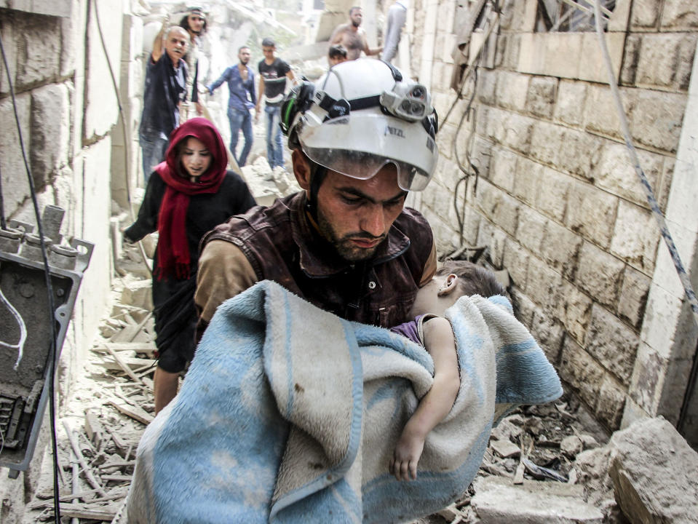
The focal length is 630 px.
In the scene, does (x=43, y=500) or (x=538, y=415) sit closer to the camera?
(x=43, y=500)

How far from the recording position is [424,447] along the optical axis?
5.65 feet

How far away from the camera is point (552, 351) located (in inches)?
200

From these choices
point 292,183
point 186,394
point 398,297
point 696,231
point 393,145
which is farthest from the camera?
point 292,183

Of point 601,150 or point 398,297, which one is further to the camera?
point 601,150

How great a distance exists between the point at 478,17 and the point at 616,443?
5197 millimetres

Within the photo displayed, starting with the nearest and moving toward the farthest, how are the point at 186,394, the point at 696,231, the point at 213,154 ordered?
the point at 186,394 < the point at 696,231 < the point at 213,154

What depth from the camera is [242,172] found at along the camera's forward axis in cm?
1042

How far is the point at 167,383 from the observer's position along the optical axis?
4.09 metres

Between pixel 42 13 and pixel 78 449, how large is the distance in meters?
2.70

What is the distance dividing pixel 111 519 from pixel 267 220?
8.18ft

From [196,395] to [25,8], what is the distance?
77.7 inches

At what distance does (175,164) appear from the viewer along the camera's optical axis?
4.21m

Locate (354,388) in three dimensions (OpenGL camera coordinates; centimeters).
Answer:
(1, -30, -149)

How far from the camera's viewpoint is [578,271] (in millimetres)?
4723

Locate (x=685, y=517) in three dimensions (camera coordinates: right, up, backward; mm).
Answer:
(1533, -1163, -2879)

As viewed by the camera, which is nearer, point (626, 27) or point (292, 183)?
point (626, 27)

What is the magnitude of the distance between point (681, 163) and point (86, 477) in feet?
13.1

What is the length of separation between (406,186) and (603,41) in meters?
2.25

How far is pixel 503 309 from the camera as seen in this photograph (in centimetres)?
201

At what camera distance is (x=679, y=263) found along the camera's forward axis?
281cm

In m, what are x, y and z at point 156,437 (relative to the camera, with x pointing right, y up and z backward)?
(-0.41, -0.38, -1.36)

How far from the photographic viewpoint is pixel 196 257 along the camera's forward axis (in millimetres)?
4164
